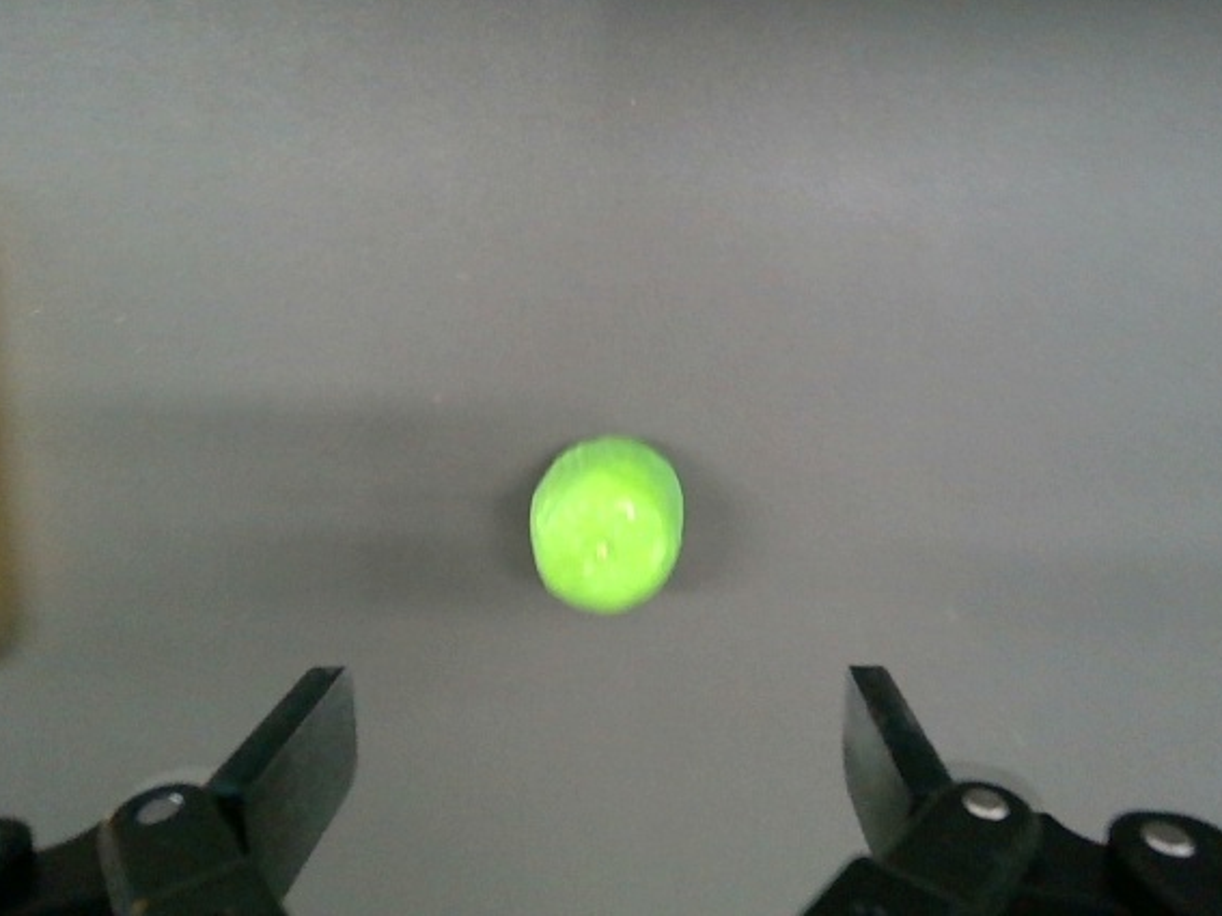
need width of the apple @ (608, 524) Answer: 2.7 in
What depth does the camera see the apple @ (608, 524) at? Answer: 13.9 in
